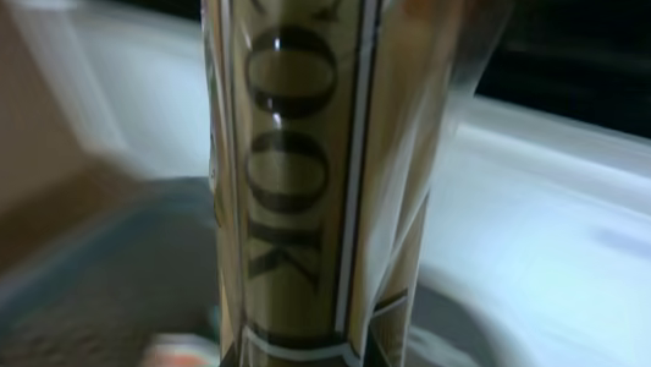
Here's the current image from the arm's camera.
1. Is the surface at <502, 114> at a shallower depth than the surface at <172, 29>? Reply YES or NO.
YES
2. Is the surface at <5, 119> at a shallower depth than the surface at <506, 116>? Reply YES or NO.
NO
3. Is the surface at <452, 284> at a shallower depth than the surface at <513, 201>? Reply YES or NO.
NO
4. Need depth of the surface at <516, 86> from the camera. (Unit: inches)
13.3 in
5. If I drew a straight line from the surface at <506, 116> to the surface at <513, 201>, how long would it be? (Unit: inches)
3.0 in
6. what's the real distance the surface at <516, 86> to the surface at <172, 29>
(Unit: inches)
20.2 in
